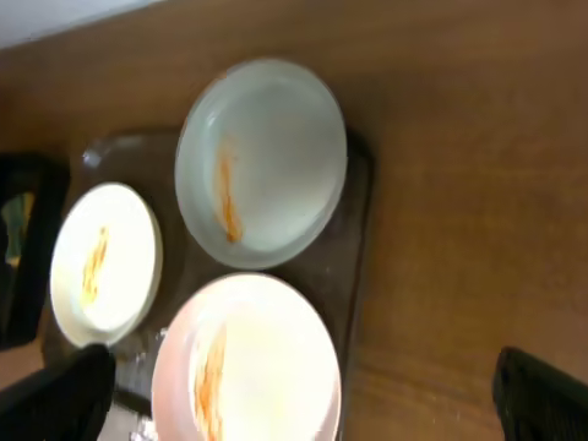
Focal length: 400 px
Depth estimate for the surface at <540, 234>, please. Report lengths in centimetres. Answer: 26.6 cm
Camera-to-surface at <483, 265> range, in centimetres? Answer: 28.1 cm
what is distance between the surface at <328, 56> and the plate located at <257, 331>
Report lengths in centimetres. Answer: 26.8 cm
